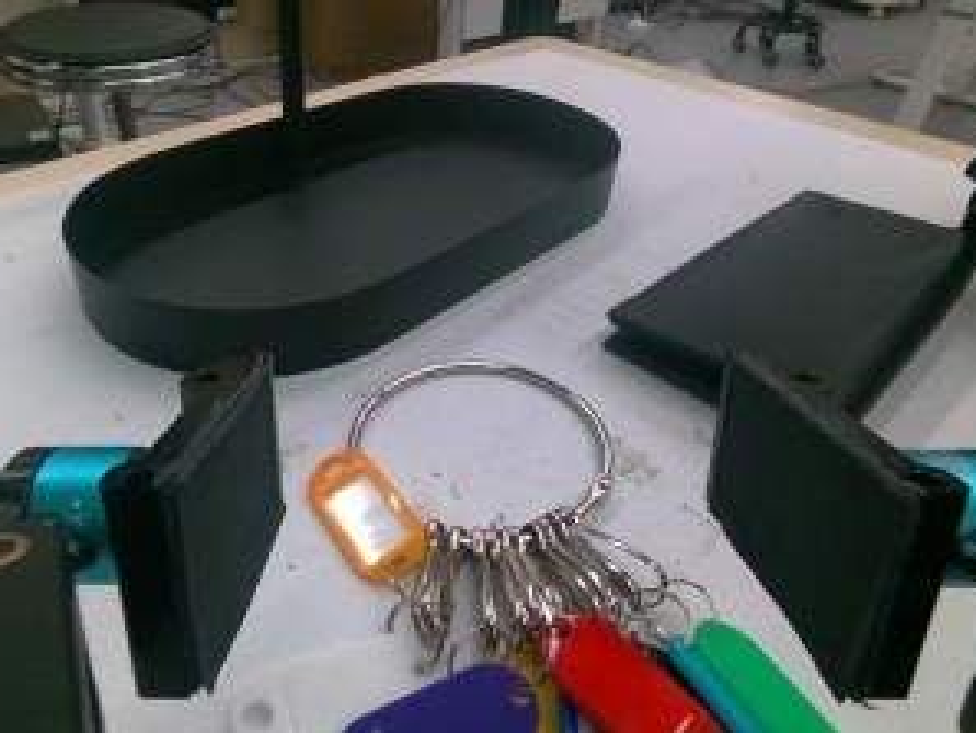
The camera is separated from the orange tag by 8.3 inches.
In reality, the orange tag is 0.9 inches wide.
